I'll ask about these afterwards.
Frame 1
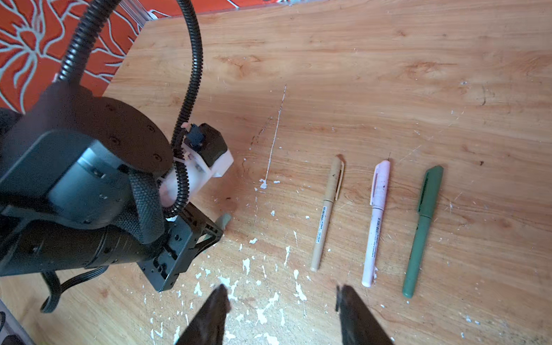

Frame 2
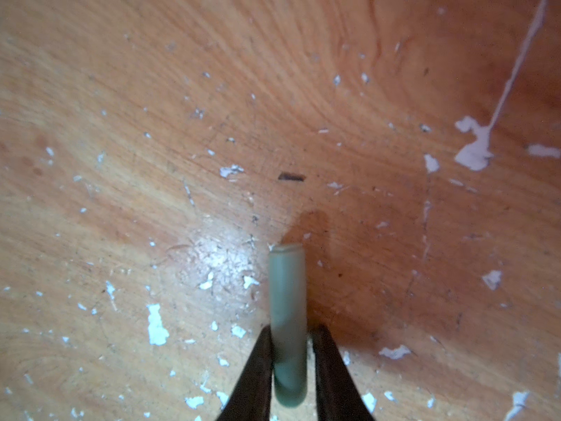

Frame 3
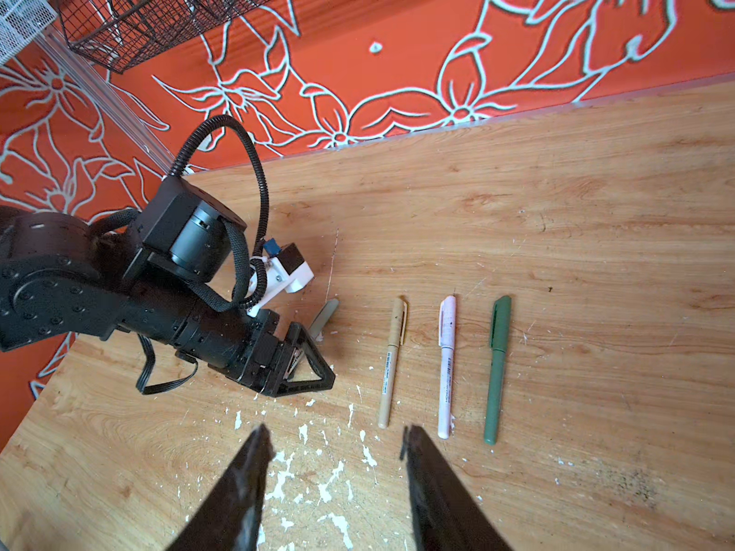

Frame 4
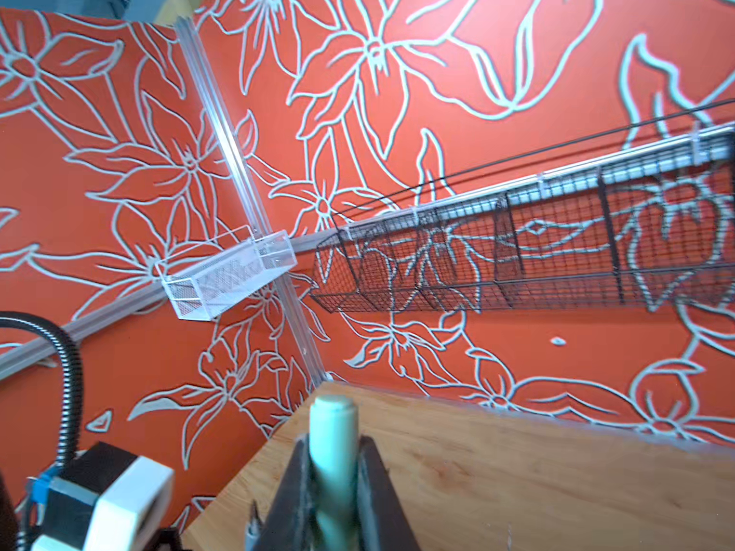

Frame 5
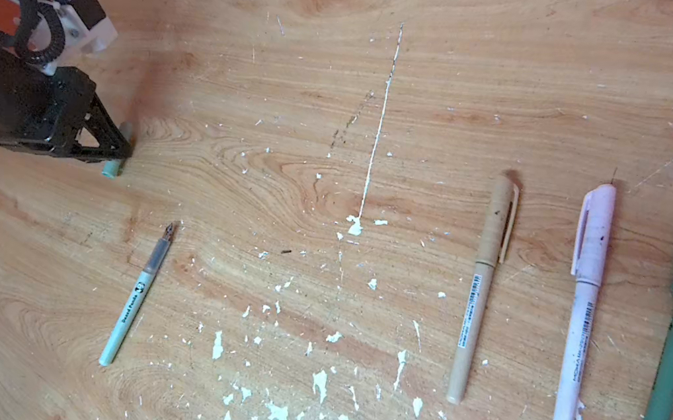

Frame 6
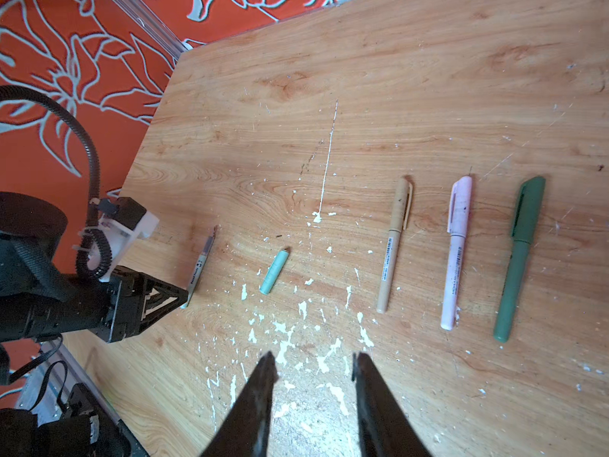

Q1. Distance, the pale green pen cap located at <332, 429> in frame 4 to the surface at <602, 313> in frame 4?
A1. Looks like 57.7 cm.

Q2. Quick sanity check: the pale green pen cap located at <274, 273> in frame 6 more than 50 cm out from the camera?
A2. No

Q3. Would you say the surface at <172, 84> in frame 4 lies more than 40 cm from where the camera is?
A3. Yes

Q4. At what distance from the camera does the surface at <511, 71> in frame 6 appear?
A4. Looks like 26.3 cm.

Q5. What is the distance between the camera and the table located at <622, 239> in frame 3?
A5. Close to 35.1 cm.

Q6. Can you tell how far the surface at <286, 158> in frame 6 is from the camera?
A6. Close to 39.2 cm.

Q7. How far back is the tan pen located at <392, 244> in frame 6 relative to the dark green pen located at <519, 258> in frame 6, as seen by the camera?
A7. by 5.5 cm

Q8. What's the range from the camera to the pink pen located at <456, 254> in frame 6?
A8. Approximately 23.4 cm.

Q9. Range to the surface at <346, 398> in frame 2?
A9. Around 6.1 cm.

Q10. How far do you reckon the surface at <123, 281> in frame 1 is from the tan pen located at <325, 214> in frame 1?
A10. Just about 34.2 cm.

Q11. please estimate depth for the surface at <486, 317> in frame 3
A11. About 35.3 cm from the camera.

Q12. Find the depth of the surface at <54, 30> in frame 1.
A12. About 57.6 cm.

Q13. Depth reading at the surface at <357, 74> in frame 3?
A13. Close to 51.5 cm.

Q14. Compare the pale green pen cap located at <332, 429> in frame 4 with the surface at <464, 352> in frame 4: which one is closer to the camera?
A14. The pale green pen cap located at <332, 429> in frame 4, it seems.

